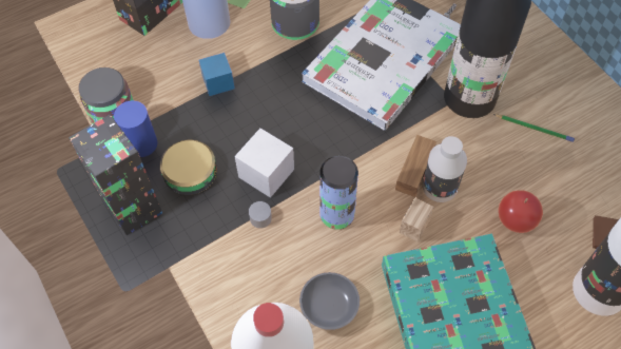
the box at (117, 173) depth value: 38.5 inches.
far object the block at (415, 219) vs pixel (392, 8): Pixel (392, 8).
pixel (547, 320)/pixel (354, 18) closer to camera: Pixel (547, 320).
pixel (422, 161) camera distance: 44.7 inches.
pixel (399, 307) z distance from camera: 39.8 inches.
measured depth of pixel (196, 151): 45.0 inches.
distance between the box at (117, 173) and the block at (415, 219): 16.8 inches.
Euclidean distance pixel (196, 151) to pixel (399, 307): 15.5 inches.
